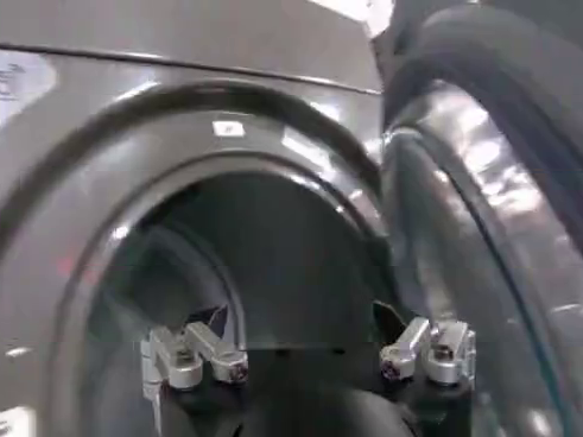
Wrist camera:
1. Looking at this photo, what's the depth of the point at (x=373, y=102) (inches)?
24.5 inches
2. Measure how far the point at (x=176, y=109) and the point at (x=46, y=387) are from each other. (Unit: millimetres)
272 millimetres
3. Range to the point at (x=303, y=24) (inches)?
21.9 inches
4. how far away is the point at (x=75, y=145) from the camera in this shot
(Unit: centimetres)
33.2 centimetres
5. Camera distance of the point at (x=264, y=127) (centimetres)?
47.7 centimetres
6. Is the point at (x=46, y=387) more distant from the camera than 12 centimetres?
yes
